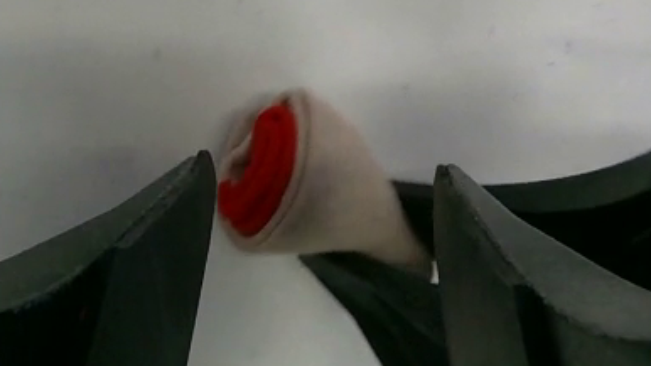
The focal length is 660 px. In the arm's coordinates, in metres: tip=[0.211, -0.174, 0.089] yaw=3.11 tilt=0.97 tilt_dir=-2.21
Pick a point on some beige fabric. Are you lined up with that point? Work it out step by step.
Beige fabric: at (339, 203)
Spot straight below the gripper: (166, 122)
Offset right in the picture ≈ 0.035 m
Offset up in the picture ≈ -0.023 m
Picture right, in the arm's axes = (cos(yaw), sin(yaw)) = (cos(3.11), sin(3.11)) = (-1.000, 0.032)
Picture up, in the arm's axes = (-sin(yaw), cos(yaw)) = (-0.032, -1.000)
Move = offset right * picture right + offset up * picture up = 0.035 * (-1.000, 0.032) + (-0.023) * (-0.032, -1.000) = (-0.034, 0.024) m
Target = tip + move = (0.211, -0.174) + (-0.034, 0.024) = (0.177, -0.150) m
Length of the move = sqrt((-0.034)^2 + 0.024^2) = 0.042 m
Lined up (within 0.02 m)? 0.042 >= 0.02, so no
